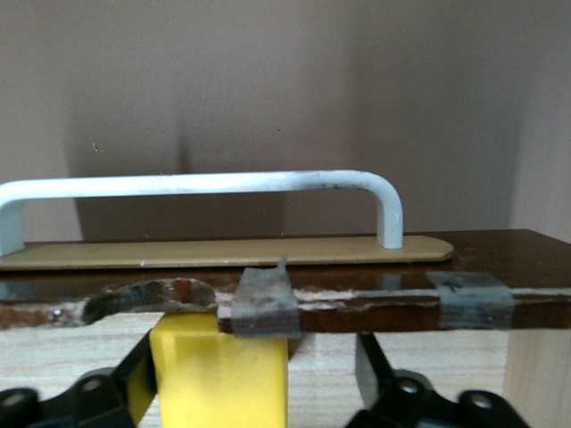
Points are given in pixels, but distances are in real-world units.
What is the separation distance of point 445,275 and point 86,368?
0.188 metres

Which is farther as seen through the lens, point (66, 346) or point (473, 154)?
point (473, 154)

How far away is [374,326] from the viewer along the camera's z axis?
0.332 feet

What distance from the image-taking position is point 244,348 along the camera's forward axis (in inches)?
5.02

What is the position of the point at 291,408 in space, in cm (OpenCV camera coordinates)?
(0.2, 10.6, 18.8)

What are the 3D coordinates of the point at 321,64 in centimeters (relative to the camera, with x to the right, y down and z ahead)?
(2.5, -11.2, 25.5)

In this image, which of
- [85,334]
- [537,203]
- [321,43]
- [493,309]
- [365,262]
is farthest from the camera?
[537,203]

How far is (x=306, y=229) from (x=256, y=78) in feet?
0.410

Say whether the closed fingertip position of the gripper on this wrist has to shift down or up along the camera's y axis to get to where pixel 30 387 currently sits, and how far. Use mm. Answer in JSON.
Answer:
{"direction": "down", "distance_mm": 36}

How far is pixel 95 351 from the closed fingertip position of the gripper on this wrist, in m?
0.095

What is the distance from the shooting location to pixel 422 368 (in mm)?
181

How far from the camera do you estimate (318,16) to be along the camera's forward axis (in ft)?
0.809

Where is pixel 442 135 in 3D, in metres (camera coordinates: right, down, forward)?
(0.120, -0.061, 0.265)

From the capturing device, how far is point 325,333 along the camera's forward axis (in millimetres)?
102

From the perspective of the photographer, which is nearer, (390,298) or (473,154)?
(390,298)

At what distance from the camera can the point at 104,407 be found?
0.320 feet

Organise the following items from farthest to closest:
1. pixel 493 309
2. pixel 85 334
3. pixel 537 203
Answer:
pixel 537 203 > pixel 85 334 > pixel 493 309

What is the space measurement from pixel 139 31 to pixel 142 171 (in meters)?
0.105

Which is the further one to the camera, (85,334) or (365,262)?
(85,334)

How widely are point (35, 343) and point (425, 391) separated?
19.4cm

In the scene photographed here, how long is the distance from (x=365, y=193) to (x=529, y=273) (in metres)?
0.172

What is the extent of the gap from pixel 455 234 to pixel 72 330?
20.2 centimetres

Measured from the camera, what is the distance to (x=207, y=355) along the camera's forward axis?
0.128m

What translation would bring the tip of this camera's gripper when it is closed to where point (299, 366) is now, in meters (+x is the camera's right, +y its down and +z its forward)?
(0.017, 0.020, 0.018)

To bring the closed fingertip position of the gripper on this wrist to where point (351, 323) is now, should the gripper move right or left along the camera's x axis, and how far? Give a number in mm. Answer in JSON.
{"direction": "right", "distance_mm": 30}

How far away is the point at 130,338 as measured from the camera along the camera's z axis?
0.181 metres

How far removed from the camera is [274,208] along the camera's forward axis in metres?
0.285
